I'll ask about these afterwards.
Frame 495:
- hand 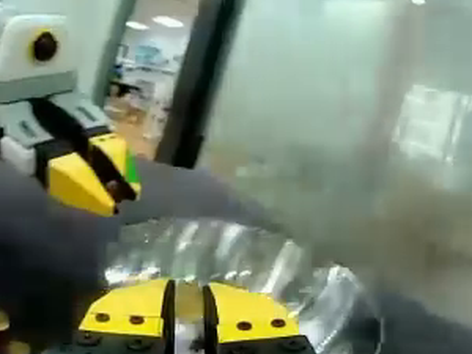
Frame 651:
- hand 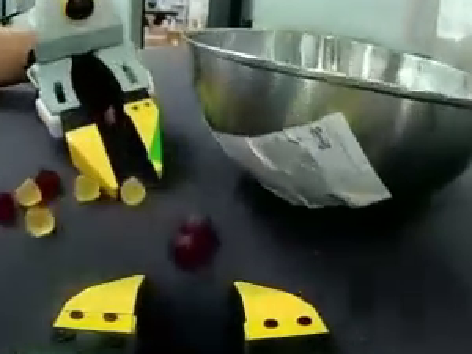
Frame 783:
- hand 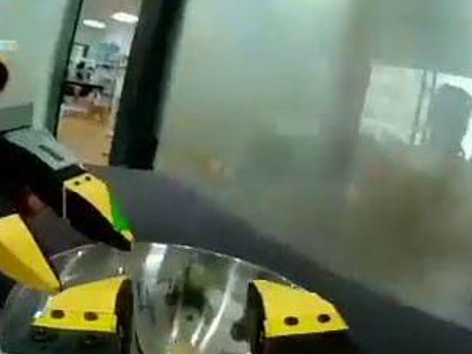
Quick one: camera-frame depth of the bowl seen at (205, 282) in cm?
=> 24.3
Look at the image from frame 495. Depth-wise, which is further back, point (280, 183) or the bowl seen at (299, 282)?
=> point (280, 183)
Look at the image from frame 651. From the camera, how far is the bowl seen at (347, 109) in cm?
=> 11.0
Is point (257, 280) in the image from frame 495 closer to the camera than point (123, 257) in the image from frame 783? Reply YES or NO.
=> NO
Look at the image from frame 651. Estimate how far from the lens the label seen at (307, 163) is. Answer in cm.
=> 12.9
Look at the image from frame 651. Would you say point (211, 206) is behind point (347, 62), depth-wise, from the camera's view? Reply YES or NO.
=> NO
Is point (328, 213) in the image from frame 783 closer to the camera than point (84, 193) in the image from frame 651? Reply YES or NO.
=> NO
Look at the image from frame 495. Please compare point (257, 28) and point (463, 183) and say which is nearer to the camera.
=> point (463, 183)
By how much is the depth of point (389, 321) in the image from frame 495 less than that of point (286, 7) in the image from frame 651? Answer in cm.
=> 34.2
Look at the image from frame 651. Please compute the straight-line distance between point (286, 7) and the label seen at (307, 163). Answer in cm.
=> 73.3
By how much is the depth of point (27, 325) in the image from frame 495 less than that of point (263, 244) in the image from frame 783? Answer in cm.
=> 36.0
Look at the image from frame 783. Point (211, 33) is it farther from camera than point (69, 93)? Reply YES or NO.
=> NO
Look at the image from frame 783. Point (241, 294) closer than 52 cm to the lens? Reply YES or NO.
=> YES
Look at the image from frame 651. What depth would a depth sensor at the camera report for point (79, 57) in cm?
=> 23.5
